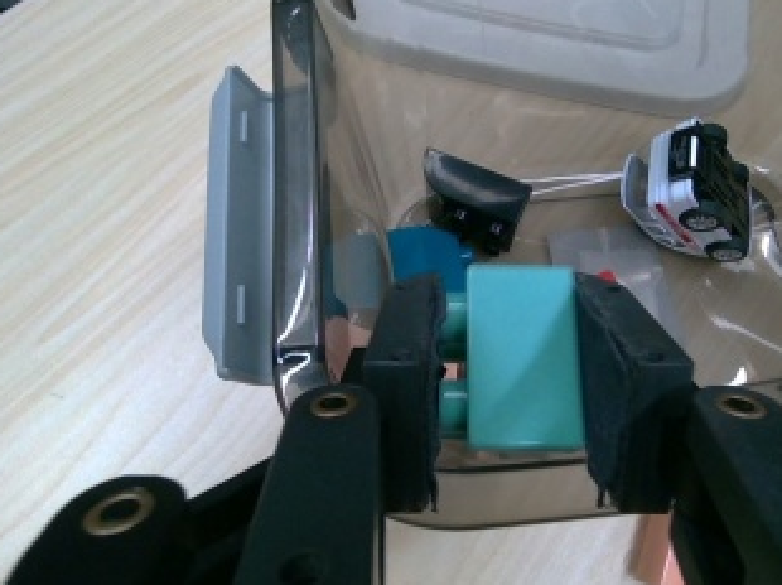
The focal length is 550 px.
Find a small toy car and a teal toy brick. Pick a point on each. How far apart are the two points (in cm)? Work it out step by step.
Small toy car: pixel (684, 190), depth: about 20.8 cm
Teal toy brick: pixel (525, 399), depth: about 9.3 cm
Difference in the image plane: about 9.4 cm
Depth difference = 20.8 - 9.3 = 11.5 cm
Distance = sqrt(difference in the image plane^2 + depth difference^2) = sqrt(9.4^2 + 11.5^2) = 14.9 cm
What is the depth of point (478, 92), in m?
0.29
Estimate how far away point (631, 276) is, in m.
0.25
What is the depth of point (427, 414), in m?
0.08
